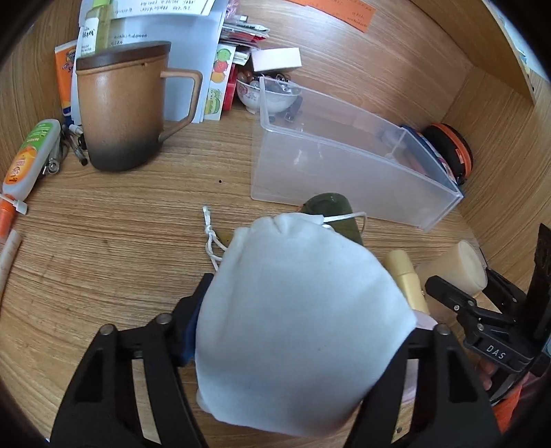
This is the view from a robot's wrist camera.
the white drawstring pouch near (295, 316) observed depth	2.9 inches
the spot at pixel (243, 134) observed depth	10.1 inches
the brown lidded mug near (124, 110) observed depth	4.7 inches
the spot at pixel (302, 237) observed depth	3.9 inches
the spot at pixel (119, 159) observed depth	5.9 inches
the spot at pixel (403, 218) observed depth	8.7 inches
